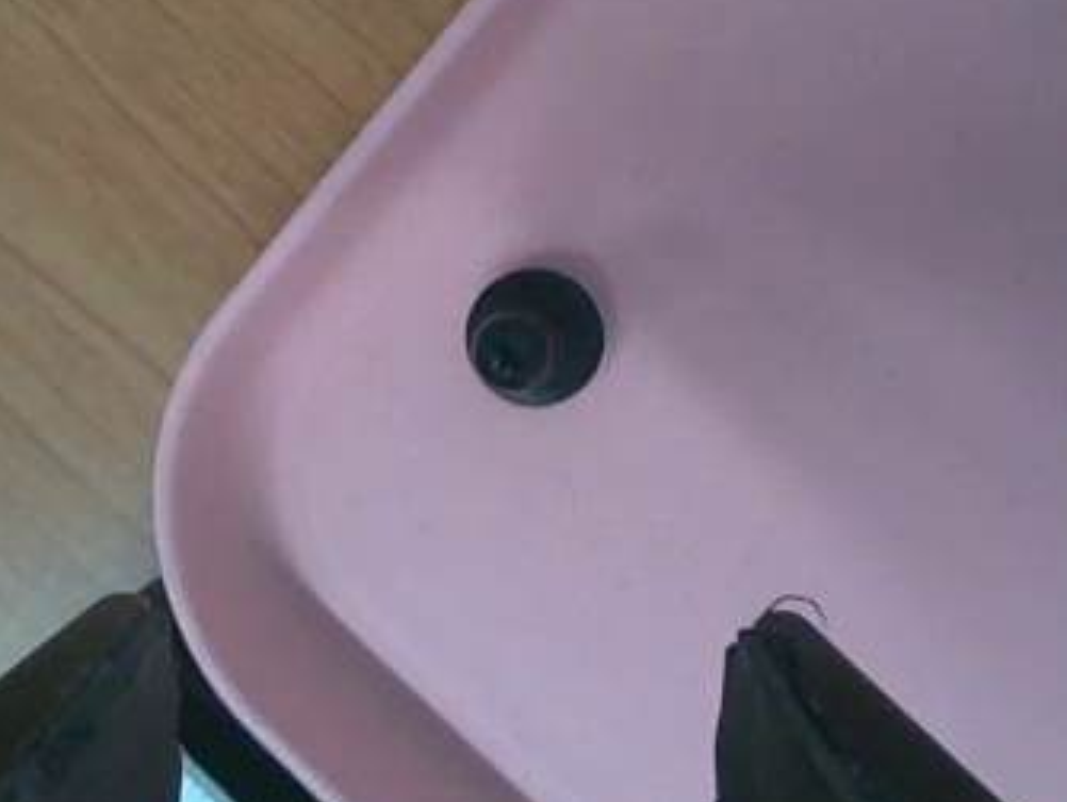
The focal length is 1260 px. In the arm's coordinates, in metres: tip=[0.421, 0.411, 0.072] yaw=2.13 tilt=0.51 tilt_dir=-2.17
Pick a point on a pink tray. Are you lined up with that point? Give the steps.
Pink tray: at (972, 87)
Going straight down, the gripper lands at: (558, 527)
Offset right in the image ≈ 0.045 m
Offset up in the image ≈ 0.050 m
Image right, in the arm's axes = (cos(yaw), sin(yaw)) = (cos(2.13), sin(2.13)) = (-0.531, 0.848)
Image up, in the arm's axes = (-sin(yaw), cos(yaw)) = (-0.848, -0.531)
Move = offset right · image right + offset up · image up = 0.045 · (-0.531, 0.848) + 0.050 · (-0.848, -0.531) = (-0.066, 0.012) m
Goal = tip + move = (0.421, 0.411) + (-0.066, 0.012) = (0.355, 0.423) m
Length of the move = √((-0.066)² + 0.012²) = 0.067 m
Lined up (within 0.02 m)? 0.067 ≥ 0.02, so no
